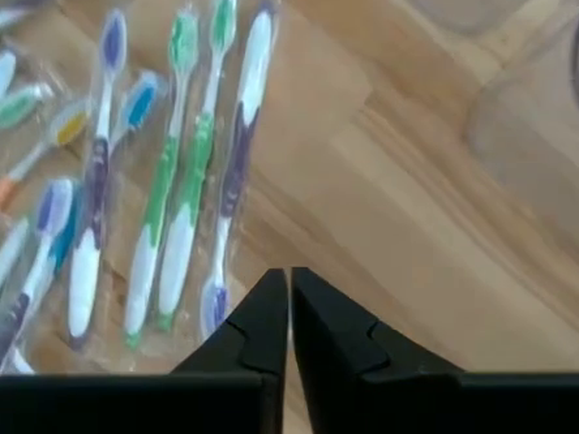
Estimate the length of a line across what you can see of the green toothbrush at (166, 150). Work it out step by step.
Real size ~ 18.8 cm
Endpoints: (133, 347), (190, 11)
Size in pixels = sqrt((190 - 133)**2 + (347 - 11)**2) = 341 px
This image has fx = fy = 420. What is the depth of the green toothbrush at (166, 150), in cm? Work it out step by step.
Distance = focal length * real size / size in pixels = 420 * 18.8 / 341 = 23.2 cm
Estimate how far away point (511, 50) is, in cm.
21.4
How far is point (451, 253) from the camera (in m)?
0.217
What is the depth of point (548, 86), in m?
0.212
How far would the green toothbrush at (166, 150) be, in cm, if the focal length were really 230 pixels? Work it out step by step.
Distance = focal length * real size / size in pixels = 230 * 18.8 / 341 = 12.7 cm
